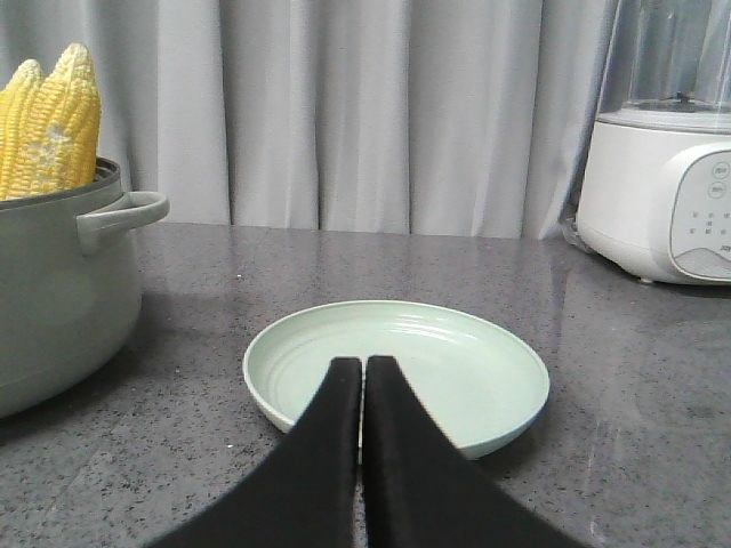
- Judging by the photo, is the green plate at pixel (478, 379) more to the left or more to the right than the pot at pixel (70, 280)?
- Right.
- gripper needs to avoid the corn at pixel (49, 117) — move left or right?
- Right.
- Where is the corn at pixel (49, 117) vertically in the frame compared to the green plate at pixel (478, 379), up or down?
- Up.
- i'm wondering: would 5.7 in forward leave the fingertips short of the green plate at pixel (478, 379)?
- Yep.
